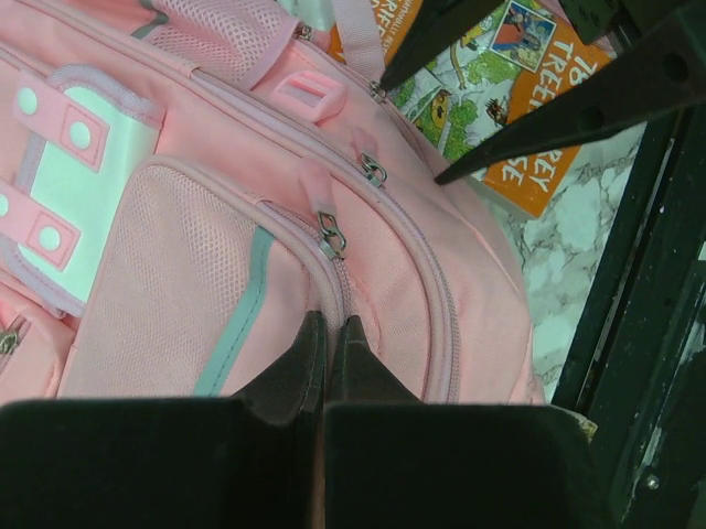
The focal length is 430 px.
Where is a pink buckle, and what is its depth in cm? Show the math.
Pixel: (310, 94)
Edge pixels: (282, 81), (340, 110)
Apparent size = sqrt((340 - 282)**2 + (110 - 81)**2) = 65 px
True size ~ 3.2 cm
Distance from the camera = focal length * true size / apparent size = 430 * 3.2 / 65 = 21.2 cm
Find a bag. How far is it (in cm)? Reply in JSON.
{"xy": [214, 182], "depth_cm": 16.4}
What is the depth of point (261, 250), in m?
0.153
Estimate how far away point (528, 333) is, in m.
0.187
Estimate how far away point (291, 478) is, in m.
0.055
